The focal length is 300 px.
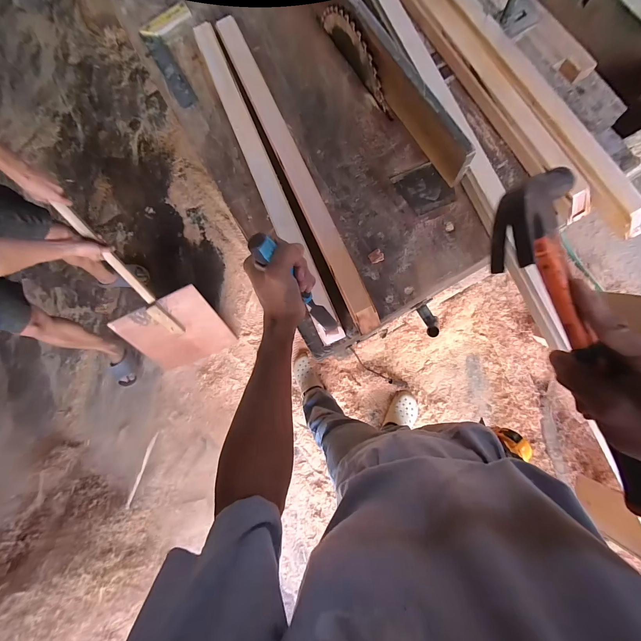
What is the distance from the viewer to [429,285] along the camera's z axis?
1.851ft

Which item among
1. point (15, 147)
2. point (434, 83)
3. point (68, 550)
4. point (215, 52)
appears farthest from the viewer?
point (15, 147)

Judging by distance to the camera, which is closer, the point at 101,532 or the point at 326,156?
the point at 326,156

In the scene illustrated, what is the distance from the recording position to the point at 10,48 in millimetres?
1633

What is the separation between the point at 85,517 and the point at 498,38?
6.253ft

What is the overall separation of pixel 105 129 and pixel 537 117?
6.194ft

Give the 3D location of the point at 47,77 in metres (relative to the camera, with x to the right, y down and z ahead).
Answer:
(-1.417, -1.260, 1.563)

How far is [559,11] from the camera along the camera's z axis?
72.5 centimetres

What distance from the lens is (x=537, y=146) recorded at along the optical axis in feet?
1.75

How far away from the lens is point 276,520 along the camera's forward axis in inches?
12.67

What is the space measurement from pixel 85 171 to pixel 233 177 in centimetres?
138.4

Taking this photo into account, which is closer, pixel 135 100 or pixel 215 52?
pixel 215 52

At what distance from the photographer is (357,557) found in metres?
0.27

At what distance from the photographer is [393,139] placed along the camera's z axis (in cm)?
60.6

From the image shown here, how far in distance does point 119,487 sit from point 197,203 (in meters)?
1.30

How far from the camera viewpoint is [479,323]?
48.43 inches

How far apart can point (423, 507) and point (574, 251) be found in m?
1.37

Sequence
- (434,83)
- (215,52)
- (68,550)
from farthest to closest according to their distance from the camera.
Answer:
(68,550) → (215,52) → (434,83)

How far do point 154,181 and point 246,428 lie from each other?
5.134 ft

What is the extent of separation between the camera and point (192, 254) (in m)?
1.45

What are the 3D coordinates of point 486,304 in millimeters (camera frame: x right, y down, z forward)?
(663, -63, 1201)

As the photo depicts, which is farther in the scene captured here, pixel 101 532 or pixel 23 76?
pixel 23 76

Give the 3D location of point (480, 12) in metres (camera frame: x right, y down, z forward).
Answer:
(0.303, -0.584, 0.572)
